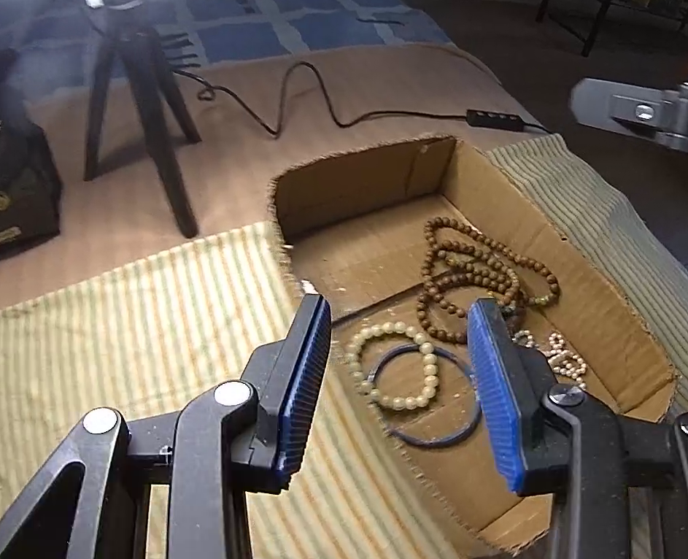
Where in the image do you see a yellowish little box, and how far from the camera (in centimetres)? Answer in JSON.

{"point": null, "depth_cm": null}

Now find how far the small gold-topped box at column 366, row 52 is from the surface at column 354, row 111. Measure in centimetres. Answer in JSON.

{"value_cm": null}

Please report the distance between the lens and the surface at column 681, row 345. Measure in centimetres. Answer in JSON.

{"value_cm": 31.2}

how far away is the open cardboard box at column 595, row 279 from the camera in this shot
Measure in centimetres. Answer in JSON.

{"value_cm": 27.0}

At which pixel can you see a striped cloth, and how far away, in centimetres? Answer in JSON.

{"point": [67, 341], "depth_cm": 26.5}

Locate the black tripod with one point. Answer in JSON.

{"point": [140, 100]}

